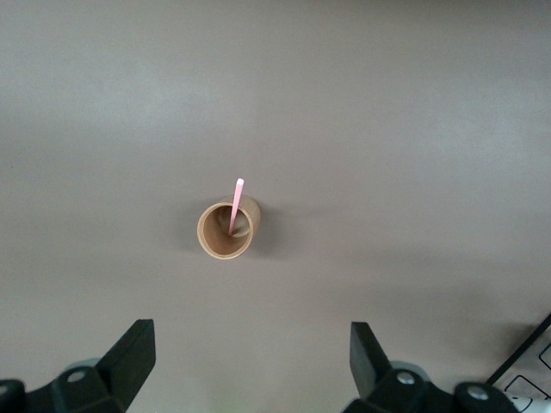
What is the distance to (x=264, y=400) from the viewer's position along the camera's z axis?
651mm

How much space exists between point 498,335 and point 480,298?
82mm

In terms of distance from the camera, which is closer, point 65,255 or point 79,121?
point 79,121

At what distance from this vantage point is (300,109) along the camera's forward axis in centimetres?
56.2

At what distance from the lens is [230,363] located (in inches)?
25.19

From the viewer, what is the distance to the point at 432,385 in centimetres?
10.7

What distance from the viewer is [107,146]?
0.583 metres

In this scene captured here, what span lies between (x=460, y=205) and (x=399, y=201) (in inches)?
4.21

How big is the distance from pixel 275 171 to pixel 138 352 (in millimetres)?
466

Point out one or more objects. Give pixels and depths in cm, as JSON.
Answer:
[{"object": "chopstick", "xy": [234, 205], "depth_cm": 44.6}, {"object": "brown cup", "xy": [224, 228], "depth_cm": 57.5}]

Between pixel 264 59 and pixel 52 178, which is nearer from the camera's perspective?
pixel 264 59

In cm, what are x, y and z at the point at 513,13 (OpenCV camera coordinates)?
(37.7, -31.1, 52.8)

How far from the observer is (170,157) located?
0.582 m

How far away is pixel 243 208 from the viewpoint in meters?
0.469

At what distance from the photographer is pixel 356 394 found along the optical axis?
2.104 feet

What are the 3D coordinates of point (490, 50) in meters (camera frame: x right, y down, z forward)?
(0.346, -0.257, 0.537)

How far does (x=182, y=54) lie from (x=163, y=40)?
4.0cm

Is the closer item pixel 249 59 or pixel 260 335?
pixel 249 59
